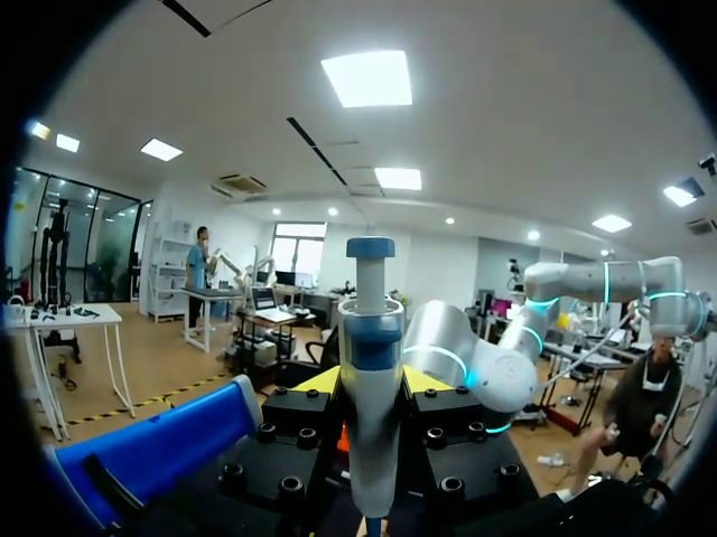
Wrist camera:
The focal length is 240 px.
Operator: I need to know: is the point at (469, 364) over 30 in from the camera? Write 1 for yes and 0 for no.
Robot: 0
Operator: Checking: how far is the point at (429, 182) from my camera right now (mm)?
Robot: About 3074 mm from the camera.
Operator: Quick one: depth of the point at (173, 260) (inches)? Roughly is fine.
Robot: Looks like 130 in.
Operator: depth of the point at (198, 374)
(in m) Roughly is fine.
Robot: 1.83 m, roughly.
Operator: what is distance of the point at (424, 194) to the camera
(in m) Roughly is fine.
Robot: 3.52 m.
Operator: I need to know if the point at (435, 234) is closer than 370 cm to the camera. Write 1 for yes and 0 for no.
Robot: 0
